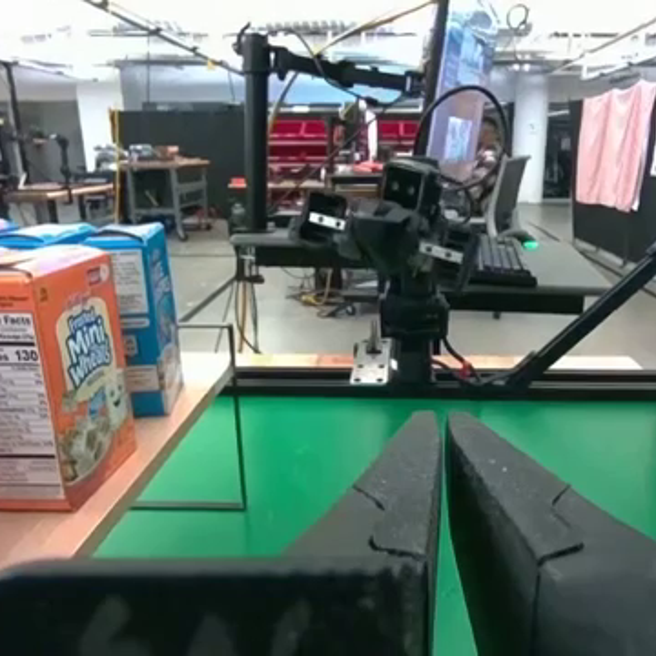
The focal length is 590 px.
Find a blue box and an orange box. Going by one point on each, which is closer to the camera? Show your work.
Blue box: at (133, 245), depth: about 36.7 cm
Orange box: at (31, 301), depth: about 27.1 cm
Compare the depths: 27.1 < 36.7
Answer: orange box
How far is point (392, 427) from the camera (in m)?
0.708
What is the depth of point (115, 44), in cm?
458.6
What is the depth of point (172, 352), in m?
0.417
